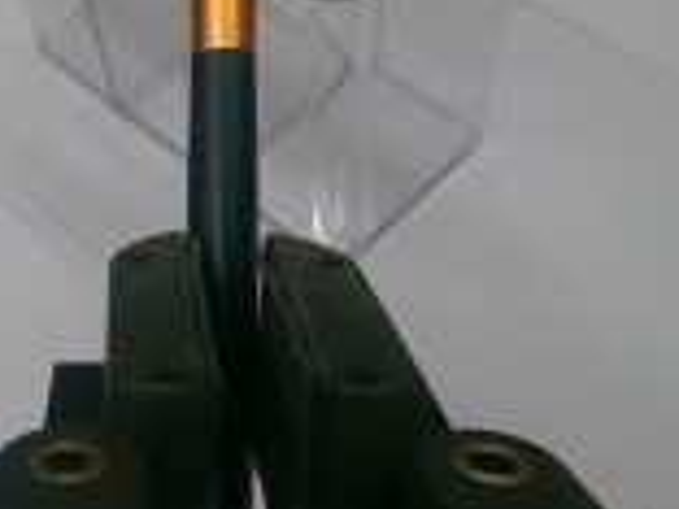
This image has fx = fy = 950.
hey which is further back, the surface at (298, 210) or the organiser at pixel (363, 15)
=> the surface at (298, 210)
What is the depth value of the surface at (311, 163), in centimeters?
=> 21.5 centimeters
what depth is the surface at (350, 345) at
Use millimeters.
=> 75 millimeters
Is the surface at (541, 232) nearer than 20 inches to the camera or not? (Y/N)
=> Y
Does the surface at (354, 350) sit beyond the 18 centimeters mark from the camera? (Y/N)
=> N
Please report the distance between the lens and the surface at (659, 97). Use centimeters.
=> 27.1 centimeters
